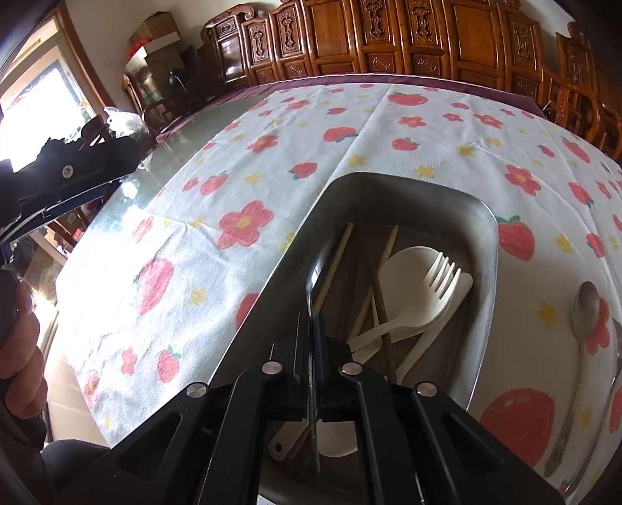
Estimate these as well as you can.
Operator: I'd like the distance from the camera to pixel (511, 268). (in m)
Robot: Close to 0.146 metres.
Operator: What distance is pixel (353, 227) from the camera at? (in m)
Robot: Around 0.202 metres.
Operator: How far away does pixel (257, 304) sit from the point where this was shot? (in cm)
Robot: It's about 12.9 centimetres away.
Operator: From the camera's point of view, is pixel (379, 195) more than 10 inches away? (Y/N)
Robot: N.
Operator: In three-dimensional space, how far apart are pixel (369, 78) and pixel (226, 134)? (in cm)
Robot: My estimate is 74.9 centimetres.
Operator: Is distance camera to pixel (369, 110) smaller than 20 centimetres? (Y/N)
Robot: N.
